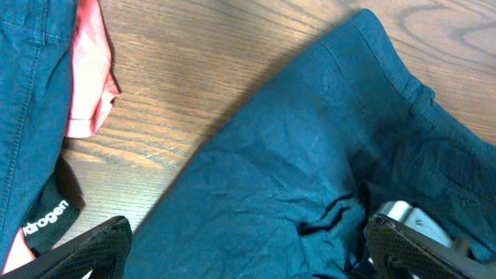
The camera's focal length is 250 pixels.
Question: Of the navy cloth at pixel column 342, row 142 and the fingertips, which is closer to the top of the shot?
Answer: the navy cloth at pixel column 342, row 142

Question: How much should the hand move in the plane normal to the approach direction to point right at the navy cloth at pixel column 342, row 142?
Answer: right: 0.119 metres, down: 0.074 metres

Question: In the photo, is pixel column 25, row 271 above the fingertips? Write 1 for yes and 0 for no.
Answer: 0

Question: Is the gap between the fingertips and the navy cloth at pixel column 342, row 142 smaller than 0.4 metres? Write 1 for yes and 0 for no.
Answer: 1

